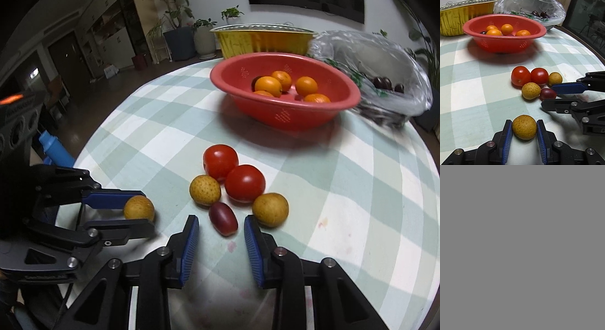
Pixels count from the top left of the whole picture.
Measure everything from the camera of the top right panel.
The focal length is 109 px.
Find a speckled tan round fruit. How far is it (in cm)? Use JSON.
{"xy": [524, 127], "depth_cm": 10.5}
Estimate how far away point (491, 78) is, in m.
0.17
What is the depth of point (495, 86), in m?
0.17
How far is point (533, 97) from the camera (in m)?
0.15
